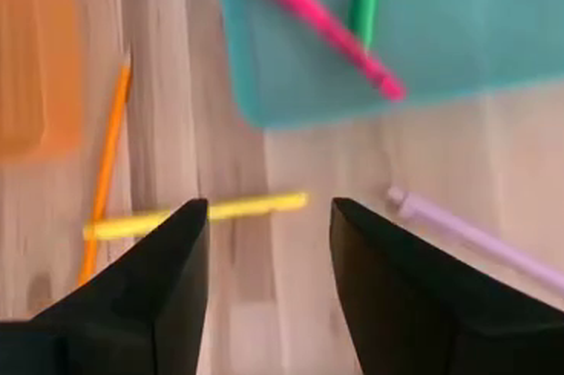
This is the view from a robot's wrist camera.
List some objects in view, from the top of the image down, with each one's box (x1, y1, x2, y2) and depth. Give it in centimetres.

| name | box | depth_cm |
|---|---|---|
| orange pencil | [78, 55, 132, 286] | 32.6 |
| yellow marker | [84, 191, 308, 240] | 31.0 |

